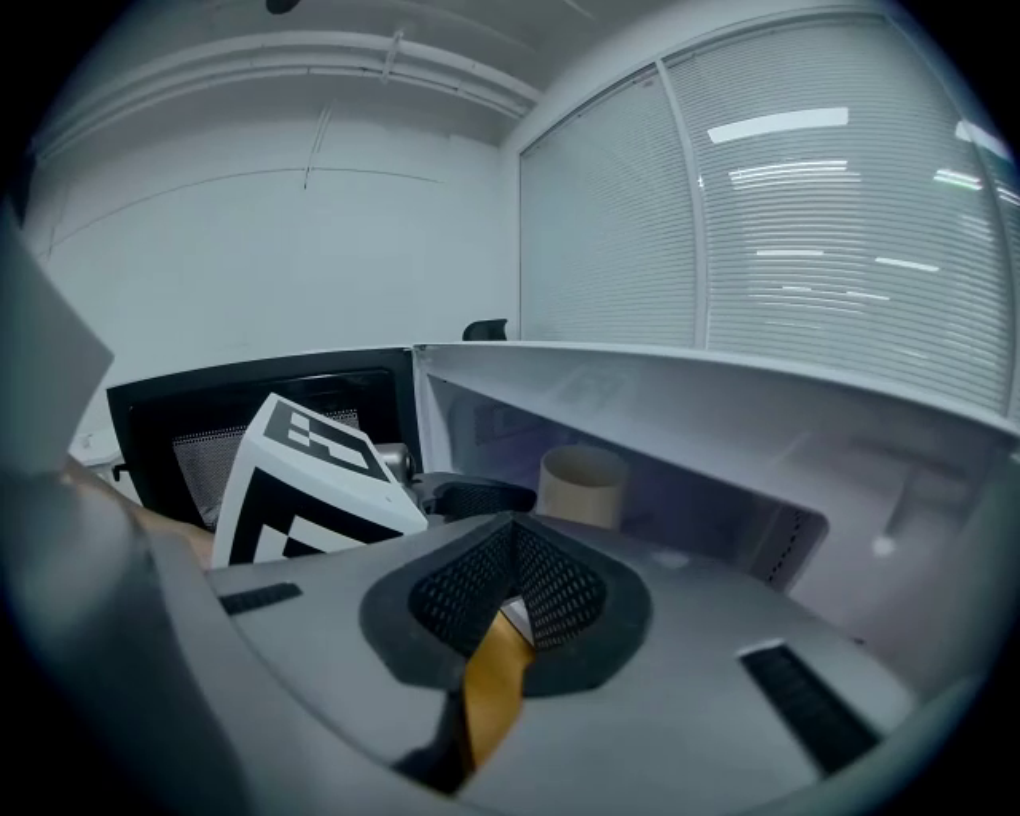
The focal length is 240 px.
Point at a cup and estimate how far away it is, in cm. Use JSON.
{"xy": [584, 488], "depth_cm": 18.5}
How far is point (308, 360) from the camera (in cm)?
18.6
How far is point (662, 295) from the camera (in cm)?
79.9
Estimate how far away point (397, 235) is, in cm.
127.6
